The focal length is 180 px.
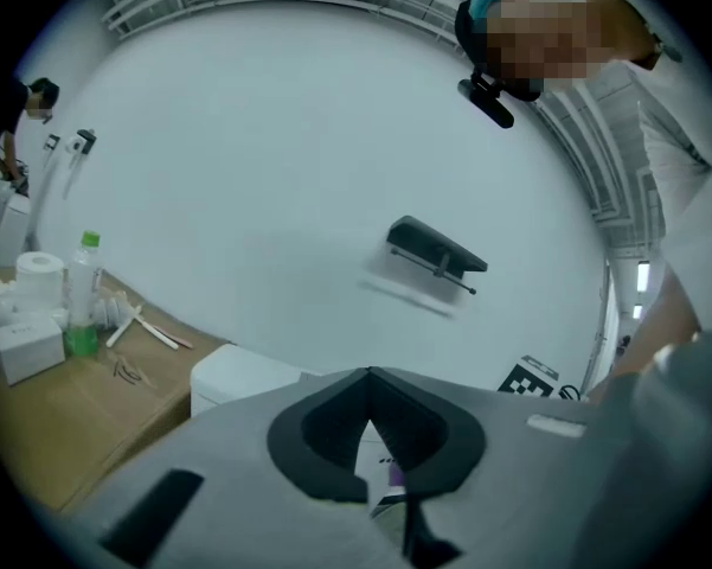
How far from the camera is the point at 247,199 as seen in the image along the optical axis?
40.9cm

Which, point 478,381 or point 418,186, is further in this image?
point 478,381

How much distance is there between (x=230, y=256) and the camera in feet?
1.330

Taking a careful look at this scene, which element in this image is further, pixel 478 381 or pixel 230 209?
pixel 478 381

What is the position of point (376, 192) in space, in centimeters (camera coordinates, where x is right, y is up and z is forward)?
(5.5, 26.0, 46.9)

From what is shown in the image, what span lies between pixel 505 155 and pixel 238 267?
1156 mm

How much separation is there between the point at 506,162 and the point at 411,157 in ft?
1.786

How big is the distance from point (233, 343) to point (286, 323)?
0.155 m

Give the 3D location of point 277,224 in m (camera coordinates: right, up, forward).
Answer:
(-0.200, 0.152, 0.426)

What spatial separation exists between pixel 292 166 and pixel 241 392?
20.51 inches

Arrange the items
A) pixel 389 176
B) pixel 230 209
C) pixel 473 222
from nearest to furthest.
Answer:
pixel 230 209 < pixel 389 176 < pixel 473 222

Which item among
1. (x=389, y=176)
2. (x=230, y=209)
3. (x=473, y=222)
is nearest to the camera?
(x=230, y=209)

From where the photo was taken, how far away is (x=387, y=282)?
48.5 cm

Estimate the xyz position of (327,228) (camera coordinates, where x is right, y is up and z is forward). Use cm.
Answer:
(-7.4, 14.6, 44.9)

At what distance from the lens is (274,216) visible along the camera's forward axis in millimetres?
424

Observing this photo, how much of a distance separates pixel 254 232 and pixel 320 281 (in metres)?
0.213

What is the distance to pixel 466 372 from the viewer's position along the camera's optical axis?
1.813 ft

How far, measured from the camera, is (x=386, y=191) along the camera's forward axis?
1.557 ft

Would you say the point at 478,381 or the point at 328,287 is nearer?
the point at 328,287

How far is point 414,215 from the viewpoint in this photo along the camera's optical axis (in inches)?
19.35

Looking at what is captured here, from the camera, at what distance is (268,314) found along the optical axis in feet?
1.403

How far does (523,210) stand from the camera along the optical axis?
0.592m

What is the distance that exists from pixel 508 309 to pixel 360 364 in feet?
2.050
